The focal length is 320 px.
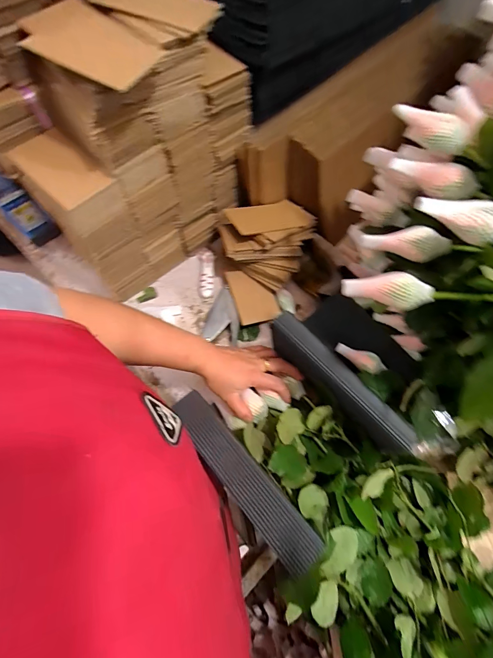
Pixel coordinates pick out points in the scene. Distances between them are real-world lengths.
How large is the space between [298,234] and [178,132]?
10.86 inches

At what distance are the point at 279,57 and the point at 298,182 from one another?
221 mm

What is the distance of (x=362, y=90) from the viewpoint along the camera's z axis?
2.047 ft

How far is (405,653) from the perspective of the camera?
37.1 centimetres

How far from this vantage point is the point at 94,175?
0.433 metres

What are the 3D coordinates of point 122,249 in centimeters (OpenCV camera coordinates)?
(-20.6, -13.6, 53.4)

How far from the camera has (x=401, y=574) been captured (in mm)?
413

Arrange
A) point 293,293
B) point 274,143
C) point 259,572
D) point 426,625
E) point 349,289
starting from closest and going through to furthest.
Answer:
point 349,289
point 426,625
point 259,572
point 274,143
point 293,293

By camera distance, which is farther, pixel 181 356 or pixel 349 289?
pixel 181 356

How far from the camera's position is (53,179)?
43.3 centimetres

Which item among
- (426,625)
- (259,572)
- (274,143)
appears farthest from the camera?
(274,143)

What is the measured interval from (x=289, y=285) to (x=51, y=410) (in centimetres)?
50.7

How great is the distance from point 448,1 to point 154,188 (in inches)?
31.55

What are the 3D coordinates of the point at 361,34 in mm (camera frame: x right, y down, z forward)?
(228, -581, 579)

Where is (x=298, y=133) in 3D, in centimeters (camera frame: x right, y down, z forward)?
(10.0, -37.2, 57.5)

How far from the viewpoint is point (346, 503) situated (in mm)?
422

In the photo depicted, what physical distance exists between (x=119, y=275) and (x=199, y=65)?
0.346 metres

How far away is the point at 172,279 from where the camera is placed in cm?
66.6

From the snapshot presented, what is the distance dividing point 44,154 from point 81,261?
25.4cm

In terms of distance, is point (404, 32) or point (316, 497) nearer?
point (316, 497)

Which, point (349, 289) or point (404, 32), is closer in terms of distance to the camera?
point (349, 289)

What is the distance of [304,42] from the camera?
49.3cm

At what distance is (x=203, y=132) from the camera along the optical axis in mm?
485
